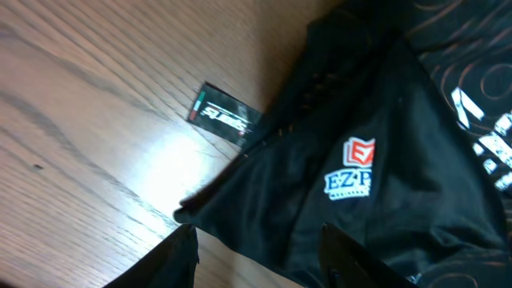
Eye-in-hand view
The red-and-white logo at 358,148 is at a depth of 198 mm.
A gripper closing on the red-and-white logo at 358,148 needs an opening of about 23 mm.
